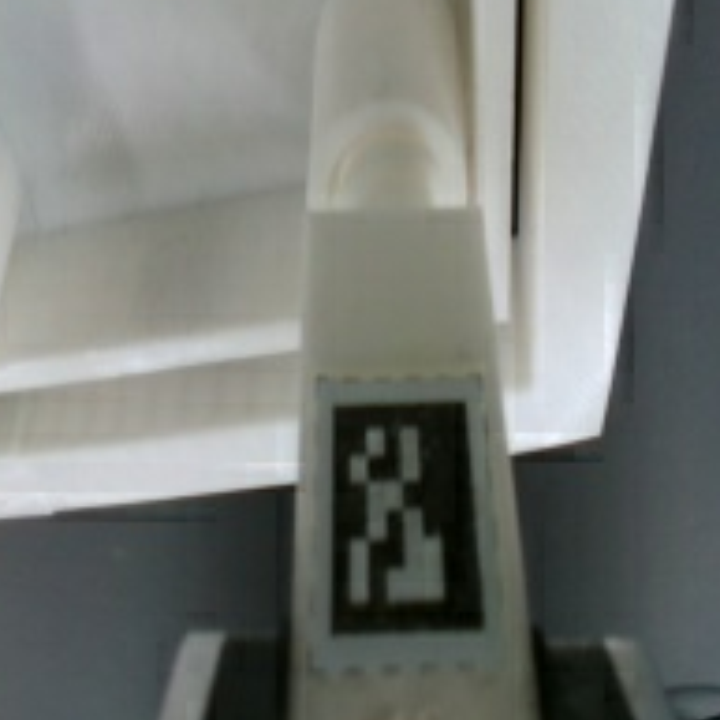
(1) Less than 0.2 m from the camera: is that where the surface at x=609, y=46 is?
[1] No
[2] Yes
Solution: [2]
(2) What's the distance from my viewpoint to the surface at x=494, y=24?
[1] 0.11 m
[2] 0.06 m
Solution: [1]
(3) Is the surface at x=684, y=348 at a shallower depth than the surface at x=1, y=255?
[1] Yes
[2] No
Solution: [2]
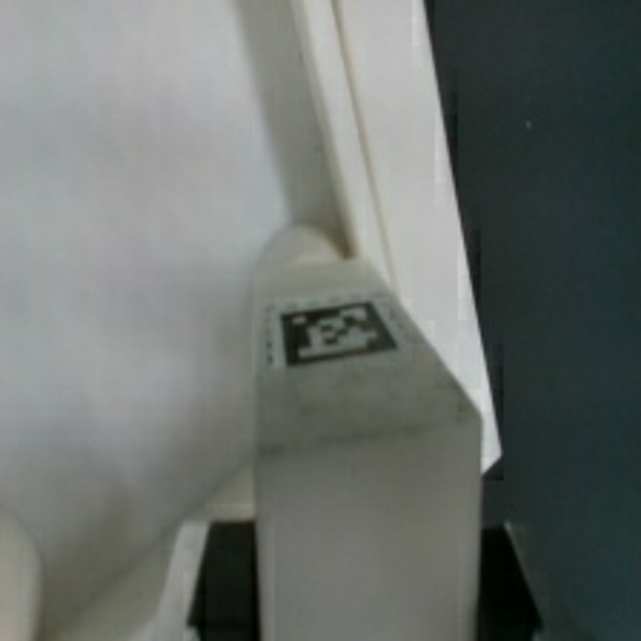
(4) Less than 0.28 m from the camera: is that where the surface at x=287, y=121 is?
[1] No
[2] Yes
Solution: [2]
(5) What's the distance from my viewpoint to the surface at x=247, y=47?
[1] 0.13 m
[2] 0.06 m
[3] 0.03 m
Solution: [1]
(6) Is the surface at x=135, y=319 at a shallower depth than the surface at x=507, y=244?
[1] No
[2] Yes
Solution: [2]
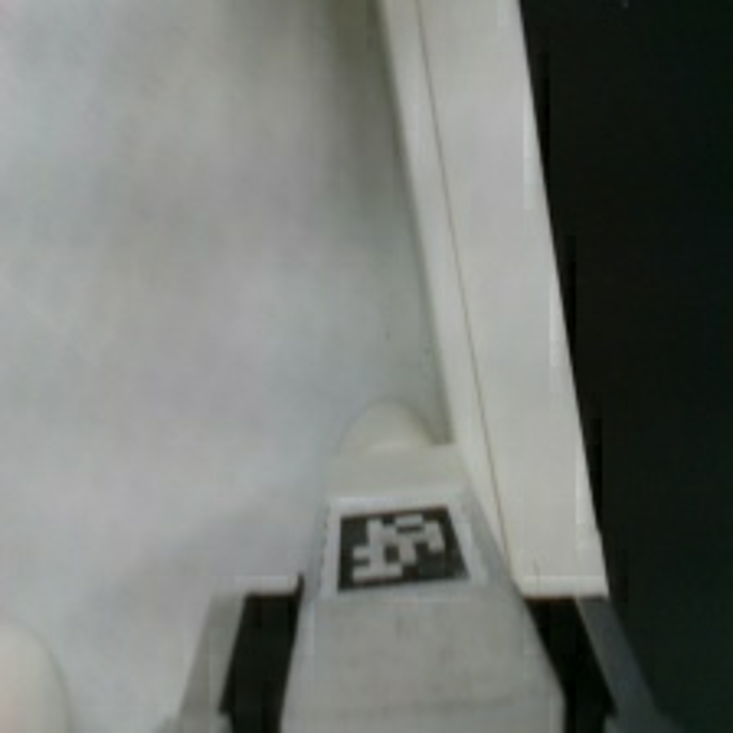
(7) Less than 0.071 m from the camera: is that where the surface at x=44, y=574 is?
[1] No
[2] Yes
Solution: [1]
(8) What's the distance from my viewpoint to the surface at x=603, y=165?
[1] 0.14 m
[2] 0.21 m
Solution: [1]
